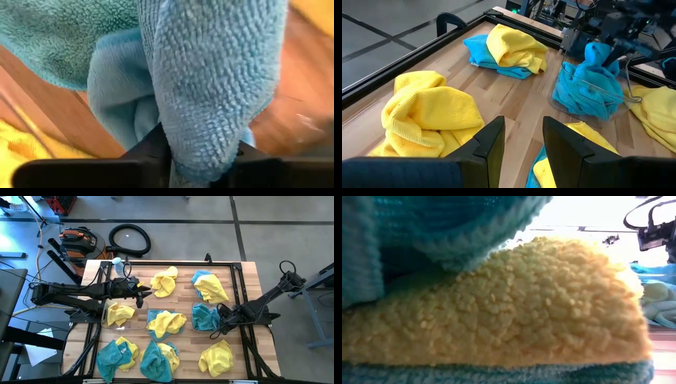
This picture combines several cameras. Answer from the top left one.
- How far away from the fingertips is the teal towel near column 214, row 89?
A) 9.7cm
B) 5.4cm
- B
